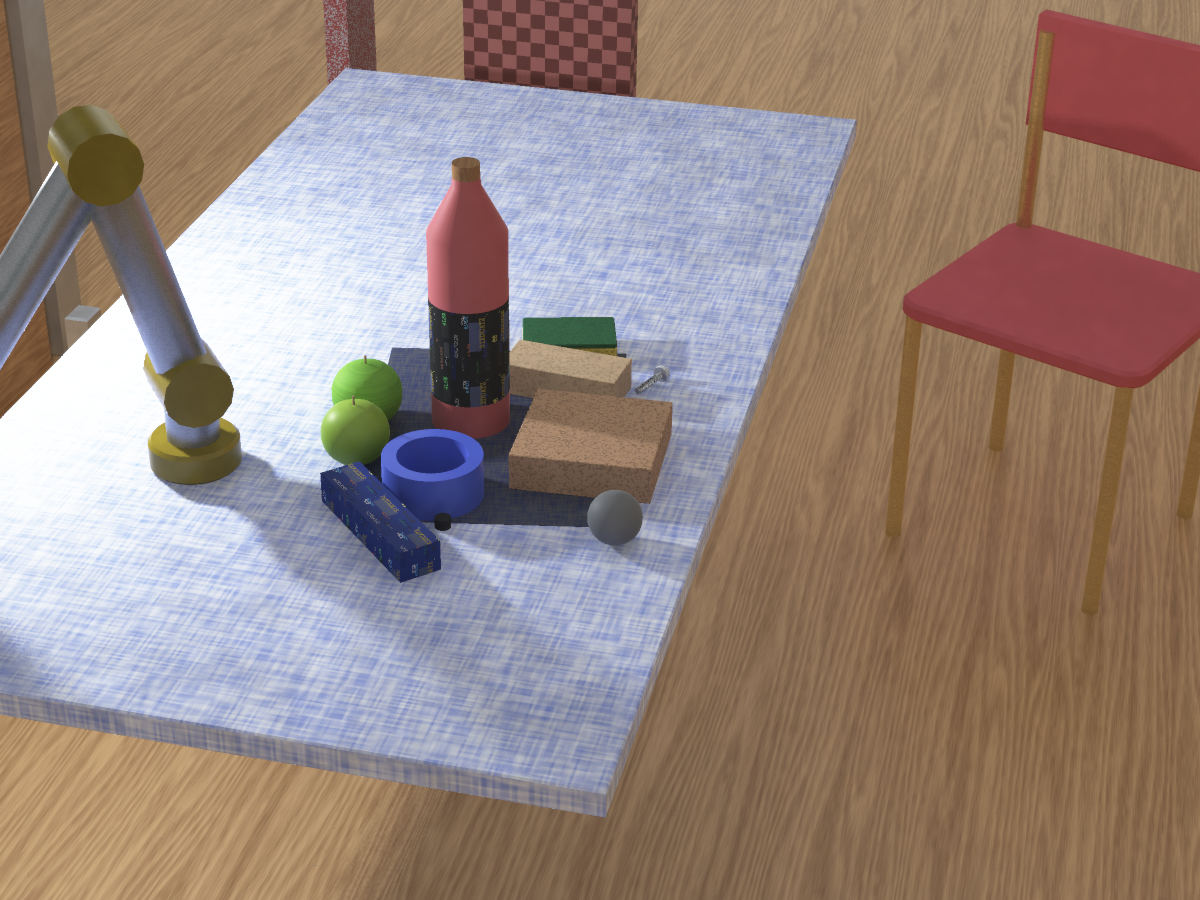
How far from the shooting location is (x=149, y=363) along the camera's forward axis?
2252 millimetres

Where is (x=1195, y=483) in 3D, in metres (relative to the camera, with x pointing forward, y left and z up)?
(3.776, -1.056, -0.059)

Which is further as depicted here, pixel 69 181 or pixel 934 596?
pixel 934 596

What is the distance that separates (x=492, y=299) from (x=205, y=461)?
0.350 meters

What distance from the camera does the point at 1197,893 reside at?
2971 millimetres

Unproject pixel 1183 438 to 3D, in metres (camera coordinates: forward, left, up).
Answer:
(4.060, -1.113, 0.022)

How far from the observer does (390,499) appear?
2.181 m

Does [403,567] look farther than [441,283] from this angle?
No

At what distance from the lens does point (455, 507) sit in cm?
221.4

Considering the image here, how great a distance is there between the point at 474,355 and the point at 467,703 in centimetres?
49.1

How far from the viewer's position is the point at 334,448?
2.275m

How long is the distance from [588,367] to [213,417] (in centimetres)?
43.8

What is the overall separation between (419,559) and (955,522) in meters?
1.865

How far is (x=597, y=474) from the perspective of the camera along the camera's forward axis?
2.241 meters

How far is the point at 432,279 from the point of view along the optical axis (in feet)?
7.491

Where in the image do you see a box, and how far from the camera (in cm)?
(566, 370), 241.9 cm

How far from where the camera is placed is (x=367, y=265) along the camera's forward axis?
273.7 cm
